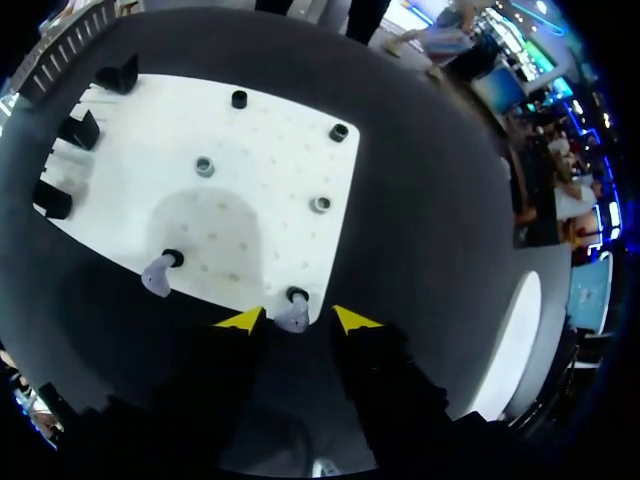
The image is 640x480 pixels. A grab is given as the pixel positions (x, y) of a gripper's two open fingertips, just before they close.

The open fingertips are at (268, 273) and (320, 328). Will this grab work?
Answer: Yes

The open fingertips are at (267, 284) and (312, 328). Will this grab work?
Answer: Yes

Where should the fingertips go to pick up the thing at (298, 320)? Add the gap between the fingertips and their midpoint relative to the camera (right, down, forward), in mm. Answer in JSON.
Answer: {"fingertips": [[272, 285], [311, 324]], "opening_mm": 35, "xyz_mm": [-9, 43, 122]}

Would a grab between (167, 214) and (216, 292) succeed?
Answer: No

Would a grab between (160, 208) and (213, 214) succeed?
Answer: No

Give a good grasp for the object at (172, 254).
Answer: [[149, 232], [196, 310]]

